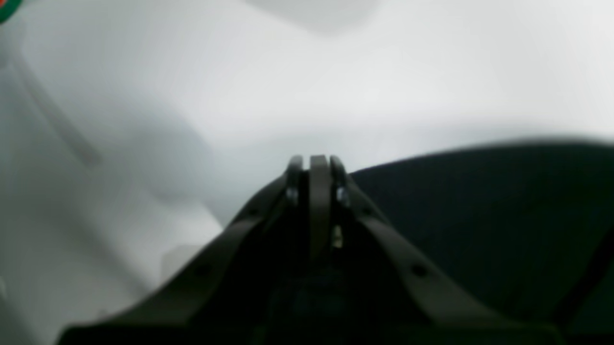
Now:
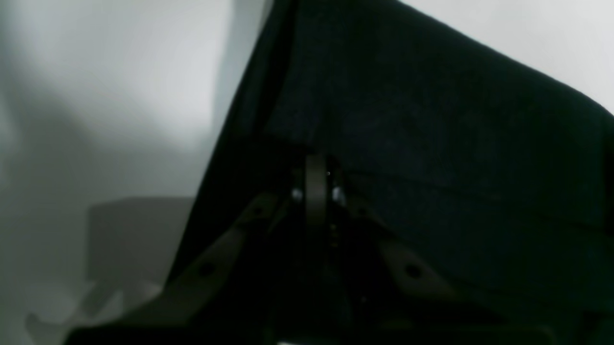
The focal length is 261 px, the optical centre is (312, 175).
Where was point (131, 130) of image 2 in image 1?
hidden
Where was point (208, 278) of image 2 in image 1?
on the gripper
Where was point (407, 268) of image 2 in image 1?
on the gripper
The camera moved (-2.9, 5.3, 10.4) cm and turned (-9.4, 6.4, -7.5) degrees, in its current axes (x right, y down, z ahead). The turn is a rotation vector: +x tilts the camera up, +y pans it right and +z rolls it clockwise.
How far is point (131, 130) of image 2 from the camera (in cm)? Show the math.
In image 1: hidden, so can't triangulate
Depth by eye ≈ 11.1 cm
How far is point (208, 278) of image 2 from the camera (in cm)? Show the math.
In image 1: it moves with the camera, so can't triangulate
Depth by eye ≈ 6.0 cm
